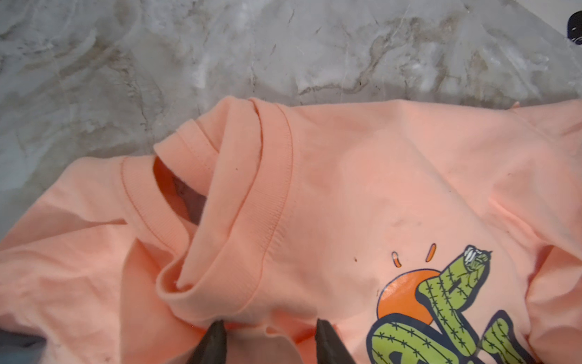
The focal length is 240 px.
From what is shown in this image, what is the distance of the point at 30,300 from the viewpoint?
0.10m

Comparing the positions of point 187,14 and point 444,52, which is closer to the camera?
point 187,14

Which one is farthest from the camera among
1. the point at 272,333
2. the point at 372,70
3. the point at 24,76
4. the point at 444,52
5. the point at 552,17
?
the point at 552,17

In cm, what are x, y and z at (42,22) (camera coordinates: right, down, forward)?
(-14.5, -8.7, 13.5)

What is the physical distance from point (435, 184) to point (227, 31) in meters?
0.17

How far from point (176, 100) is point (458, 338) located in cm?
25.2

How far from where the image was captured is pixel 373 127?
143 millimetres

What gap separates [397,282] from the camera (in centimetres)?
15.7

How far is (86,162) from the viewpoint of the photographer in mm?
119

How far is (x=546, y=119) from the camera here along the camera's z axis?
0.660ft

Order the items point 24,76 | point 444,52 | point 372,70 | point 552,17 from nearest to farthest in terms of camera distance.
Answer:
point 24,76 < point 372,70 < point 444,52 < point 552,17

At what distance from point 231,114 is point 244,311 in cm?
8.1

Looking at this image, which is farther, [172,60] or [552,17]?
[552,17]

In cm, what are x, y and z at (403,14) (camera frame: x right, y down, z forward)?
(8.9, -12.4, 20.9)

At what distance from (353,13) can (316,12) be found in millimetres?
30

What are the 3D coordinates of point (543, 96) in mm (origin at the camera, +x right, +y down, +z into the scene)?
(229, -71, 242)

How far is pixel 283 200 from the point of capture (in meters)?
0.10

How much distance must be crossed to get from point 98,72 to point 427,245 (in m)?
0.23

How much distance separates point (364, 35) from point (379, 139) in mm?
100

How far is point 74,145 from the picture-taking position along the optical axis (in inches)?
5.14

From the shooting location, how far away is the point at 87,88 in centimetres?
13.7

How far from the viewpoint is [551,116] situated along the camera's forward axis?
0.20 m
